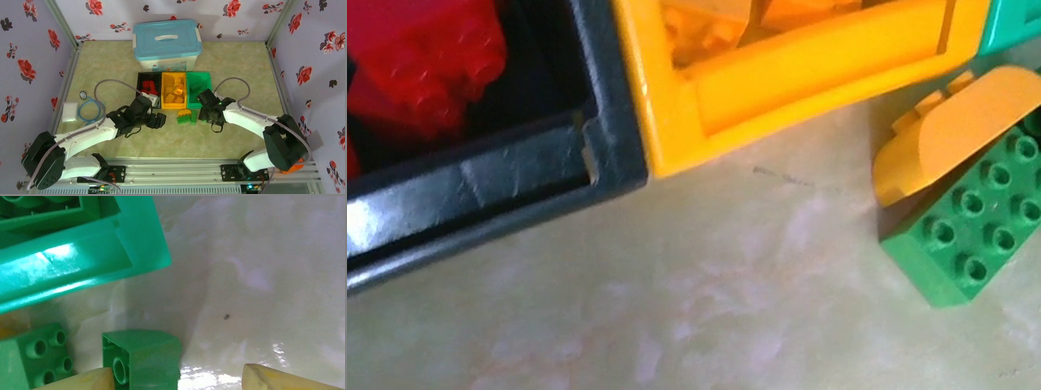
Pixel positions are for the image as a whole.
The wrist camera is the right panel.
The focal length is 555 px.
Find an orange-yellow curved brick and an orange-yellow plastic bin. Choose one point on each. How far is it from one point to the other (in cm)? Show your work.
Orange-yellow curved brick: pixel (962, 130), depth ≈ 17.8 cm
Orange-yellow plastic bin: pixel (808, 60), depth ≈ 15.9 cm
Gap across the image ≈ 5.6 cm
Depth gap = 17.8 - 15.9 = 1.9 cm
Distance = √(gap across the image² + depth gap²) = √(5.6² + 1.9²) = 5.9 cm
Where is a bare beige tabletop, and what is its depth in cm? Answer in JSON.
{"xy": [723, 341], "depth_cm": 18.0}
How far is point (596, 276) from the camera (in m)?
0.176
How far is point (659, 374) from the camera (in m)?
0.174
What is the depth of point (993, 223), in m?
0.186
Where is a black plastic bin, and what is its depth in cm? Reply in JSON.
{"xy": [443, 207], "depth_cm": 13.2}
